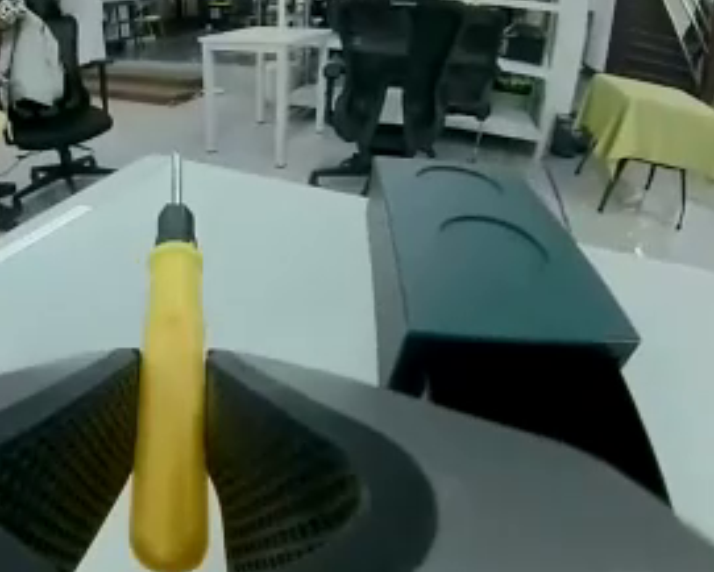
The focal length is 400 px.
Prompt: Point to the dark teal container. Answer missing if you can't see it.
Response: 499,257

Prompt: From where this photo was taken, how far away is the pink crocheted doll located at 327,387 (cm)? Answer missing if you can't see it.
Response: missing

